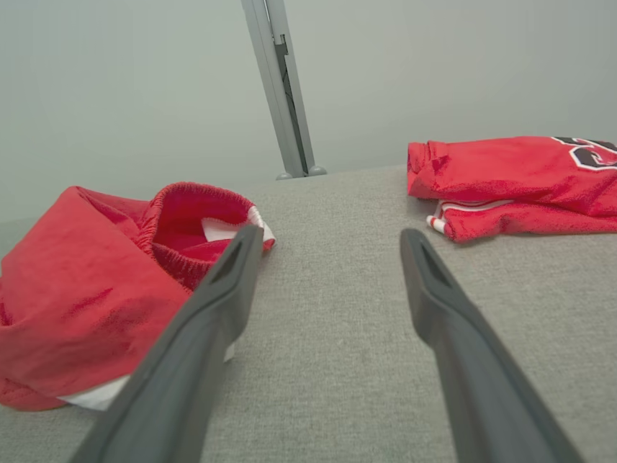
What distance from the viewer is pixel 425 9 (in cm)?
54.9

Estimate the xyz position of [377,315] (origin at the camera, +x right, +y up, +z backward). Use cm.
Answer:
(4.4, -5.3, -22.3)

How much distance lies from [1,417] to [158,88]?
0.601m

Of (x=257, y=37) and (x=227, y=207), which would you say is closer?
(x=227, y=207)

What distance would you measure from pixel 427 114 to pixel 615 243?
47.8 centimetres

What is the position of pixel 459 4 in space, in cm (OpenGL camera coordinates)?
(24.8, 37.4, -53.9)

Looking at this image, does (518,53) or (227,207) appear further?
(518,53)

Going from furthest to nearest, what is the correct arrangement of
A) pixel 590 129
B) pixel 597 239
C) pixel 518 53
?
pixel 590 129, pixel 518 53, pixel 597 239

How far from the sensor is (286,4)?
57.5cm

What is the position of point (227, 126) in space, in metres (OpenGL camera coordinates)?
(-0.160, 0.209, -0.697)

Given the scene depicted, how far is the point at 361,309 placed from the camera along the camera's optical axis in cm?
23.0

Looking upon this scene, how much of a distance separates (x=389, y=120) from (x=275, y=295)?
51.9cm

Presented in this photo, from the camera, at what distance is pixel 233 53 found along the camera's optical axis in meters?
0.620

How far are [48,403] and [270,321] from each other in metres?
0.137

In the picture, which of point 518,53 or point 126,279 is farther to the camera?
point 518,53

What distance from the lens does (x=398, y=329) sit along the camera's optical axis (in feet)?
0.694

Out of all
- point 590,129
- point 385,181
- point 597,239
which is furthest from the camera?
point 590,129

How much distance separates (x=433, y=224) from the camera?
10.83 inches

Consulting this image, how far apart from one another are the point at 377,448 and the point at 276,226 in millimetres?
210

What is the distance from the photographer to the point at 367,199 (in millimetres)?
351

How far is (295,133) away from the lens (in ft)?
2.312

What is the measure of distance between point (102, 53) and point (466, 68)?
663 millimetres

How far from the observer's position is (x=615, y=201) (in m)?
0.246
